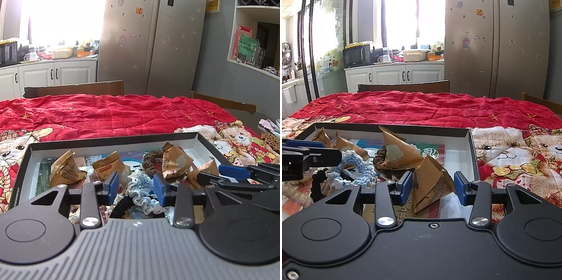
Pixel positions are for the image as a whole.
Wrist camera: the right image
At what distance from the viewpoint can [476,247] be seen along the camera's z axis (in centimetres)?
4.1

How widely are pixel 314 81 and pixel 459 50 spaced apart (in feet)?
5.345

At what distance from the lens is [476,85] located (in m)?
1.213

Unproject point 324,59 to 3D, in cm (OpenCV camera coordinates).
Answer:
(-127.8, -100.5, 158.9)

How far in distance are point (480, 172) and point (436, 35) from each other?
6.842 ft

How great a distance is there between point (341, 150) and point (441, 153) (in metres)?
0.150

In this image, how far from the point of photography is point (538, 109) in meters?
0.404

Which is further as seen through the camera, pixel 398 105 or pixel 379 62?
pixel 379 62

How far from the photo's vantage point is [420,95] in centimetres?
50.4

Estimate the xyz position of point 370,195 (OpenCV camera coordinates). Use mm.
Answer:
(-30, 32, 85)

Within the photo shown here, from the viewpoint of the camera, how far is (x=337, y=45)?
1.714 meters

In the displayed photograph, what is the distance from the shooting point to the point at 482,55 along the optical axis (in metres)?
1.083

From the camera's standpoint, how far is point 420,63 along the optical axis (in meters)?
1.592

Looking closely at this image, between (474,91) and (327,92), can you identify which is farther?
(327,92)

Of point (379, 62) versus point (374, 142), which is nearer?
point (374, 142)

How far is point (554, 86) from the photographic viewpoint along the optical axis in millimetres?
929

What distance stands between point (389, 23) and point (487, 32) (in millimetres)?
1541
